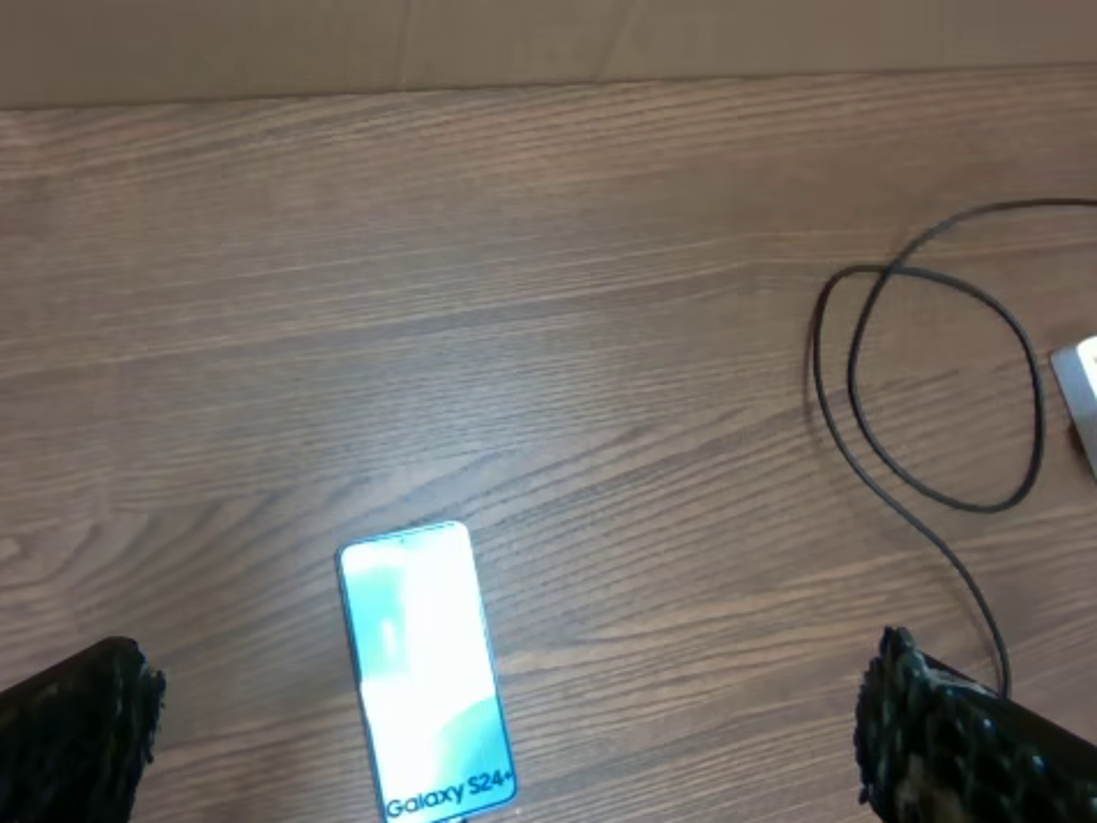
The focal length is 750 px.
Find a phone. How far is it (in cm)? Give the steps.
Pixel: (411, 589)
Endpoints: (360, 688), (491, 664)
Apparent size = √((491 - 360)² + (688 - 664)²) = 133 px
Actual size ≈ 7.4 cm
Distance = focal length · actual size / apparent size = 750 · 7.4 / 133 = 41.7 cm
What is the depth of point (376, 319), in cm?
47.1
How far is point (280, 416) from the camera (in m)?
0.44
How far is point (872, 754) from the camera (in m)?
0.10
